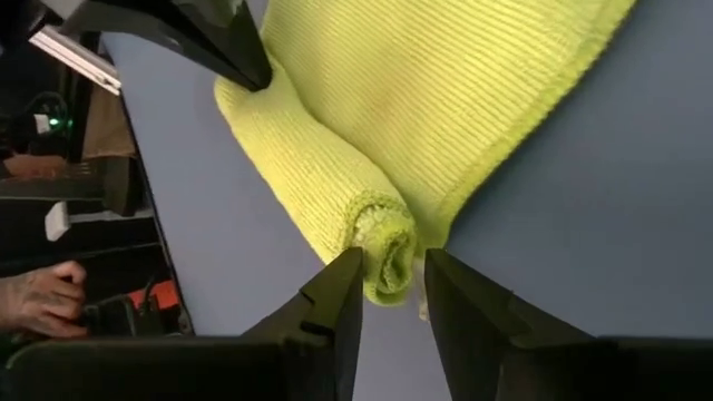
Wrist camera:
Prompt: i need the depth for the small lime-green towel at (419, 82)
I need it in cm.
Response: 13.3

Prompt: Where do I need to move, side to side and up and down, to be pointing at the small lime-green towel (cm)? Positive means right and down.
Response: (1.3, -5.1)

